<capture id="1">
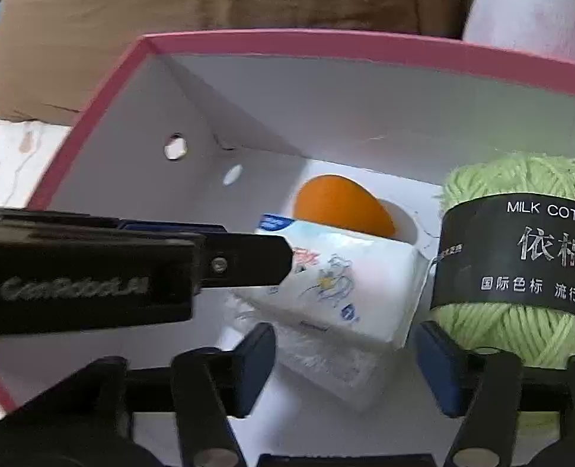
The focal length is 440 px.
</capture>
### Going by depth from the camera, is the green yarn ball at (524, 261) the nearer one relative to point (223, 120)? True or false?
True.

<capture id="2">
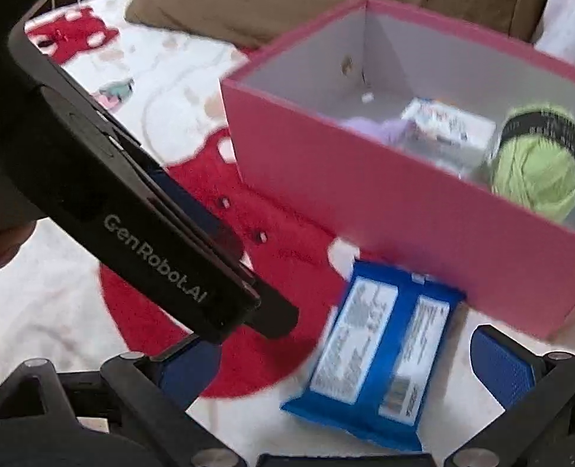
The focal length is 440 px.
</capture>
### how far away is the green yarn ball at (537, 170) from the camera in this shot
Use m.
Close to 0.28 m.

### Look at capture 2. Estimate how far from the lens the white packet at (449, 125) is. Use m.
Its depth is about 0.33 m.

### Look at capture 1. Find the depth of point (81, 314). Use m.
Roughly 0.09 m from the viewpoint.

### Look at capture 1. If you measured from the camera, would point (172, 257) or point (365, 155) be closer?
It looks like point (172, 257) is nearer.

